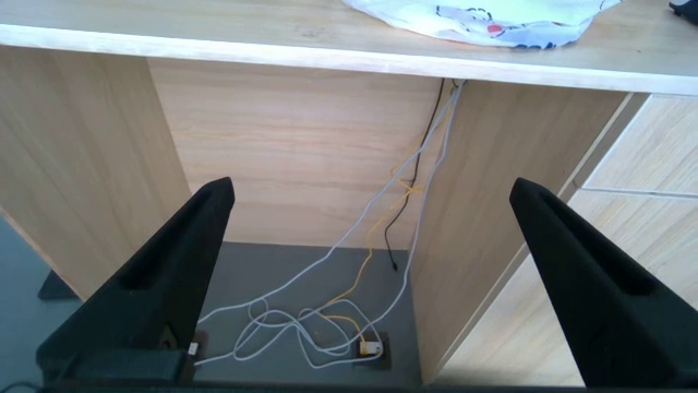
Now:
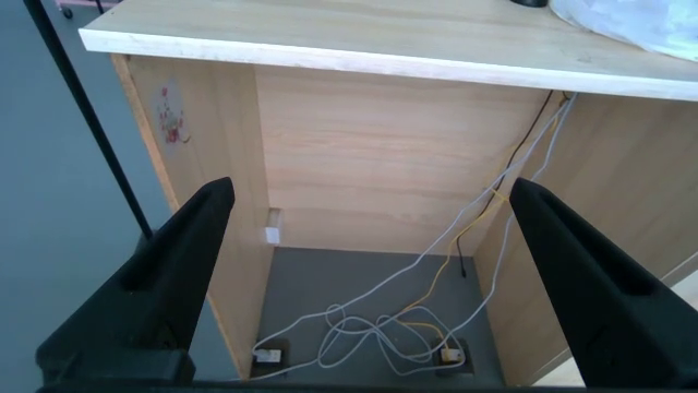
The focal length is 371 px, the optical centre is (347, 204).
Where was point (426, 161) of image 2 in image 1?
[338, 152]
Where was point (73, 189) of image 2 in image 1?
hidden
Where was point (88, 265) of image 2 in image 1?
[20, 258]
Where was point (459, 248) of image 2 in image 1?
[387, 241]
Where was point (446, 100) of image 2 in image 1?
[342, 91]
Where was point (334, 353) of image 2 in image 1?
[250, 346]
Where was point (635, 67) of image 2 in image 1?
[341, 37]
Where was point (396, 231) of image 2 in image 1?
[325, 225]
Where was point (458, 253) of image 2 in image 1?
[386, 247]
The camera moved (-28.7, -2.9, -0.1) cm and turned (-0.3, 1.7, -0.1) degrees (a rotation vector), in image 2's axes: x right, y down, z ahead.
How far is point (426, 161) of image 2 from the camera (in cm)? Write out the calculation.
In image 1: (338, 152)
Lens distortion: small
With the camera's turn undone = (338, 152) rotated by (0.3, -1.7, 0.1) degrees = (327, 150)
Shift in x = 327 - 426 = -99 px
Pixels from centre = 327 - 347 = -20 px
Depth = (focal length * move right - pixels from centre * move ahead) / shift = (371 * (-28.7) - (-20) * (-0.1)) / (-99) = (-10647.7 - 2) / (-99) = -10649.7 / (-99) = 107.6 cm
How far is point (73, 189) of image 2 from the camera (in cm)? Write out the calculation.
In image 1: hidden, so can't triangulate
Depth ≈ 137.7 cm
